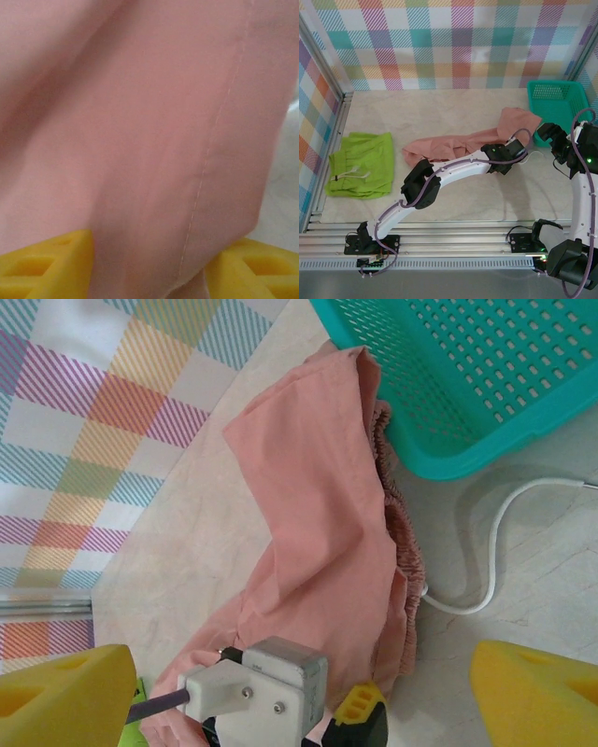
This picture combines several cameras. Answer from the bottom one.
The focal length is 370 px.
What's the depth of the white drawstring at pixel <492, 547> in this frame?
A) 53.8cm
B) 203.4cm
C) 104.7cm
D) 27.7cm
D) 27.7cm
Work out how much farther the spot at pixel <468, 322> lies from the camera than the spot at pixel <298, 723> does.
A) 12.8cm
B) 18.0cm
C) 9.1cm
A) 12.8cm
the spot at pixel <349, 727> or the spot at pixel <477, 596> nearer to camera
A) the spot at pixel <349, 727>
B) the spot at pixel <477, 596>
A) the spot at pixel <349, 727>
What depth does the camera see the spot at pixel <372, 640> at?
A) 15.2cm
B) 26.5cm
B) 26.5cm
does the camera sit more than 10cm from the spot at pixel <380, 729>
A) No
B) Yes
B) Yes
What's the depth of the spot at pixel <292, 576> in this frame?
A) 47.6cm
B) 30.6cm
B) 30.6cm
